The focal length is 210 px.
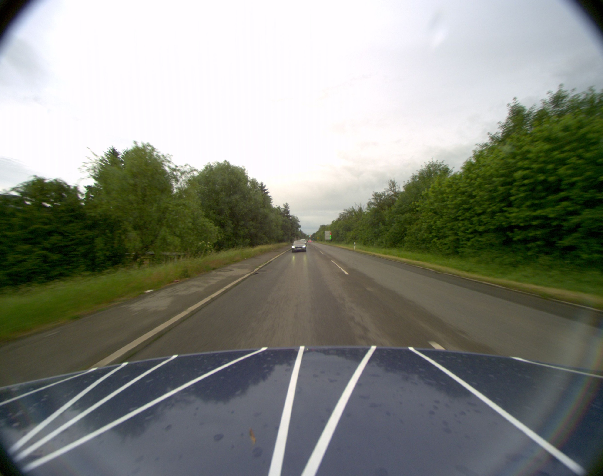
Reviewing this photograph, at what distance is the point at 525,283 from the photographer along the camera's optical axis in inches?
297

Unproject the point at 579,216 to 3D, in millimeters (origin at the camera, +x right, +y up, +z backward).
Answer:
(10567, 898, -8071)

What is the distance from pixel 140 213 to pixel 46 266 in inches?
150

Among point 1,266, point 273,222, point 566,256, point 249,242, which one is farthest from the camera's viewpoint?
point 273,222

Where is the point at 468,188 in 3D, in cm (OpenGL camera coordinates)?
(985, 305, -1254)

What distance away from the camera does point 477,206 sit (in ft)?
41.6

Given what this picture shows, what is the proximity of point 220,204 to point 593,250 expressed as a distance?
26.0 meters

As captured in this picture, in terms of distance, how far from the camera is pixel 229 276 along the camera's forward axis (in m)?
9.31

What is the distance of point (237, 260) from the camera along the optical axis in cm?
1438

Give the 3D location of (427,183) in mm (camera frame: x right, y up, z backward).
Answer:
(14427, 6579, -24561)

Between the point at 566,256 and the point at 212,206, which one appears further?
the point at 212,206

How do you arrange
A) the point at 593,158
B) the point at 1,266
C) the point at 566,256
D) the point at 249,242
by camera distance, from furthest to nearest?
the point at 249,242
the point at 566,256
the point at 1,266
the point at 593,158

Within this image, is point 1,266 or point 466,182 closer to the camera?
point 1,266

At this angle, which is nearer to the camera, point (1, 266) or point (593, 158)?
point (593, 158)

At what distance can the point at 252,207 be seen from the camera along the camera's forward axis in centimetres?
2506

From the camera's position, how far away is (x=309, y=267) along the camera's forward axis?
12.3 metres

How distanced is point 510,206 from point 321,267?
414 inches

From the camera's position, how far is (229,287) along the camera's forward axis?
24.1ft

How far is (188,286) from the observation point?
725 centimetres

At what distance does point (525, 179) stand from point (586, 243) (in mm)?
4063

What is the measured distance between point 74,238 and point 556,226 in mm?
20868

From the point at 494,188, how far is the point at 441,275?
17.6 ft

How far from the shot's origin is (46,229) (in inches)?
355
